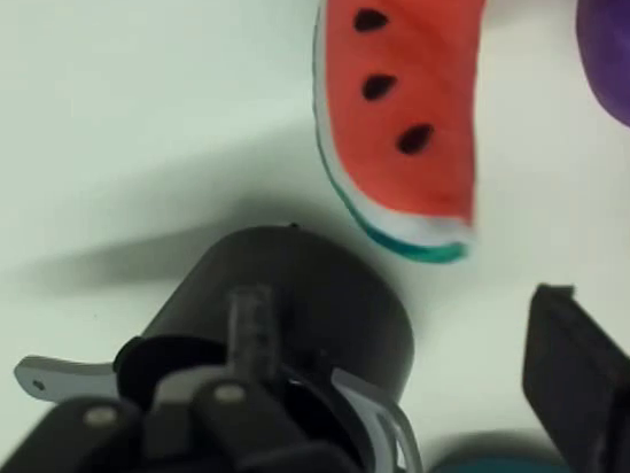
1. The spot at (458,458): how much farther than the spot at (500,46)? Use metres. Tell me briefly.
Roughly 0.120 m farther from the camera.
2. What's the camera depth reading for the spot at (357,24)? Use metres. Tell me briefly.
About 0.227 m.
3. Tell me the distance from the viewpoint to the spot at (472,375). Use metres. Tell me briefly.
Roughly 0.401 m from the viewpoint.
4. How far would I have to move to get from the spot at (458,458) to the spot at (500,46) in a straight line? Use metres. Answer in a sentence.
It comes to 0.217 m.
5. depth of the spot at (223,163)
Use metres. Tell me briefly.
Somewhere near 0.375 m.
